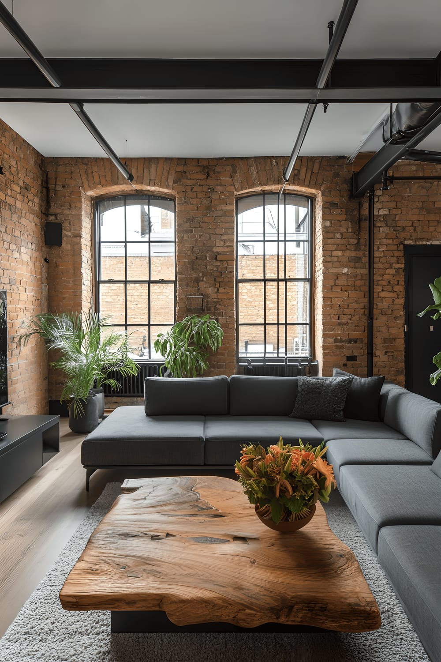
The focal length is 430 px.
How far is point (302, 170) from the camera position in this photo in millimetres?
5906

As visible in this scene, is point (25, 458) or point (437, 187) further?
point (437, 187)

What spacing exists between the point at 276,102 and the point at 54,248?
3.77 metres

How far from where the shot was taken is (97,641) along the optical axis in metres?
1.84

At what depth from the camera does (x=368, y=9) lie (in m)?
2.98

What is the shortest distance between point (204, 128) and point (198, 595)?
471 cm

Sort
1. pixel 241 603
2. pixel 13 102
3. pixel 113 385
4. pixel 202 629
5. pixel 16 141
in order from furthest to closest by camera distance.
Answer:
1. pixel 113 385
2. pixel 16 141
3. pixel 13 102
4. pixel 202 629
5. pixel 241 603

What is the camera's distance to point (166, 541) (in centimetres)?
184

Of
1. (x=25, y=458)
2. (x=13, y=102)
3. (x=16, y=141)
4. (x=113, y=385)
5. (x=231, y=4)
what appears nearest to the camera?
(x=231, y=4)

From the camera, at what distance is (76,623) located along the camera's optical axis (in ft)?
6.38

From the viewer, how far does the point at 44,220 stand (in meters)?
5.88

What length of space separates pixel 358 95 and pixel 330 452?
2780mm

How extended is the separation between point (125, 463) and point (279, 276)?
383 centimetres

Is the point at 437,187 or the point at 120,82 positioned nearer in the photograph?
the point at 120,82

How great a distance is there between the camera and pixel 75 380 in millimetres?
5137

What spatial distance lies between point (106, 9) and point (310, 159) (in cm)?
355

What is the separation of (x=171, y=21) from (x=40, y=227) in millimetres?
3480

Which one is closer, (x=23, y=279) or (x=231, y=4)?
(x=231, y=4)

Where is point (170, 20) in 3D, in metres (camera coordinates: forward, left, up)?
(3.07, 0.36, 2.22)

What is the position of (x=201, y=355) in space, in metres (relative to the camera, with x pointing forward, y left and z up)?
(5.83, 0.25, -0.33)

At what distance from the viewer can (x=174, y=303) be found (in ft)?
21.1

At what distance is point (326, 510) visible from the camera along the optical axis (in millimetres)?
3008

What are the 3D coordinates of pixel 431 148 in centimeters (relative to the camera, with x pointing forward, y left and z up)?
(543, -268, 231)
